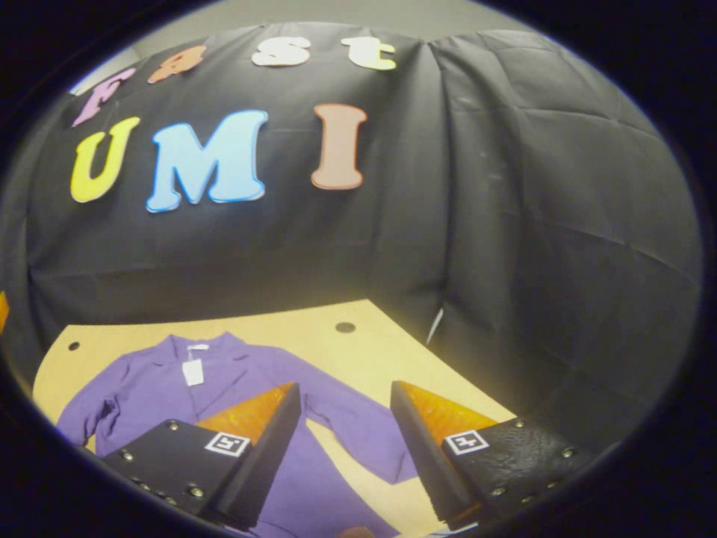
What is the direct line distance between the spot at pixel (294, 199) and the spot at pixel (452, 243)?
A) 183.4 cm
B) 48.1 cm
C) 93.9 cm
B)
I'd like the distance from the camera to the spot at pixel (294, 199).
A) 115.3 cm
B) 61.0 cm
B)
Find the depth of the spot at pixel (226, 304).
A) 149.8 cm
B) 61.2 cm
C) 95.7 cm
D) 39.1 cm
B)
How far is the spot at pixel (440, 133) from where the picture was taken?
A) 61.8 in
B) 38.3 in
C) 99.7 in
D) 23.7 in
D)
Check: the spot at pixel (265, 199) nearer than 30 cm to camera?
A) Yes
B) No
B)
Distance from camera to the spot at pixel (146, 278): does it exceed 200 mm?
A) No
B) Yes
B)
